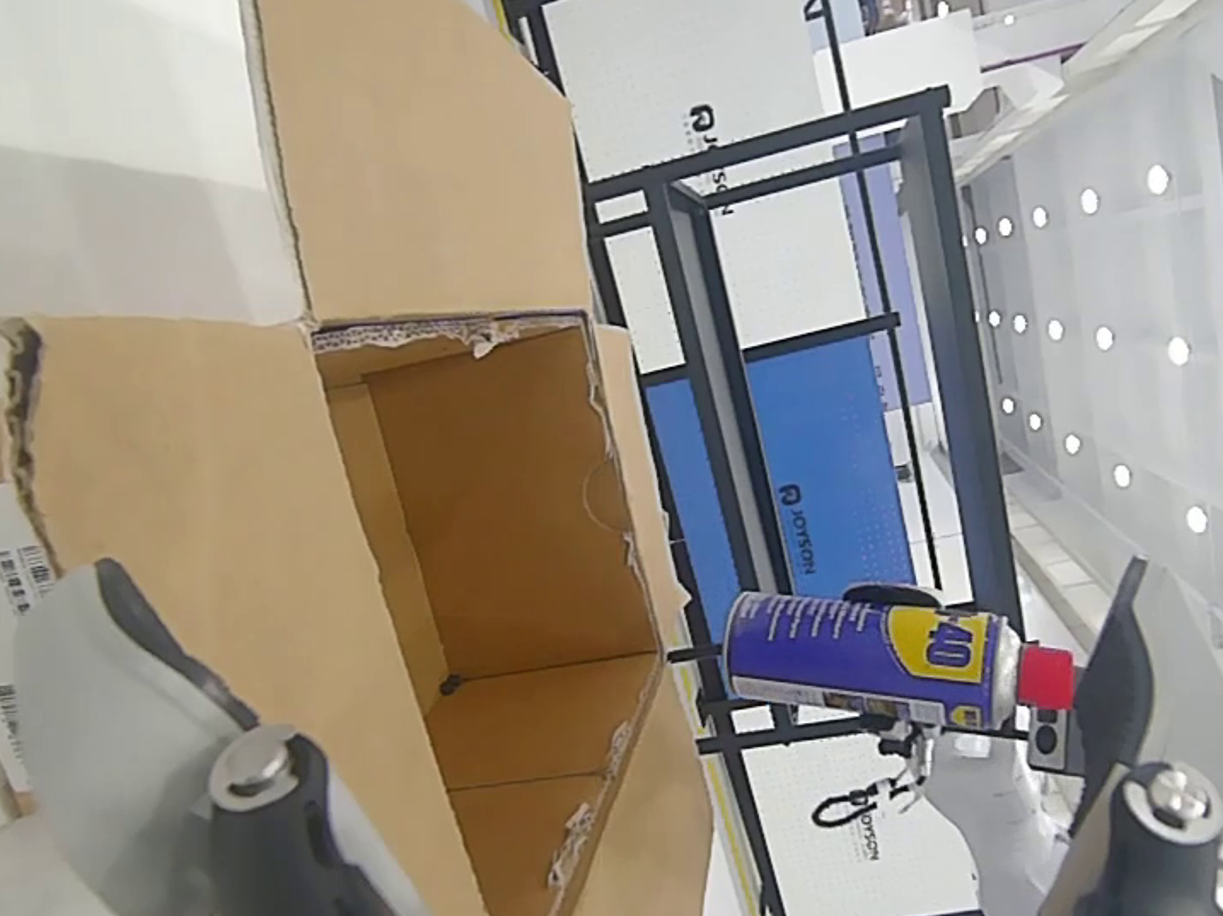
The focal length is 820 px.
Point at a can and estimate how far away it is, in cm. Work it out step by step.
Pixel: (920, 666)
Edge pixels: (892, 719), (905, 605)
Size in pixels = sqrt((905 - 892)**2 + (719 - 605)**2) = 115 px
Actual size ~ 6.5 cm
Depth = focal length * actual size / size in pixels = 820 * 6.5 / 115 = 46.3 cm
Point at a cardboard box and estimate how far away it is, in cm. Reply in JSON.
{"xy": [396, 515], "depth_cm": 53.5}
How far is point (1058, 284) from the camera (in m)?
6.476
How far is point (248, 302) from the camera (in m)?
0.422
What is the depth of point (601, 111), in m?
2.972
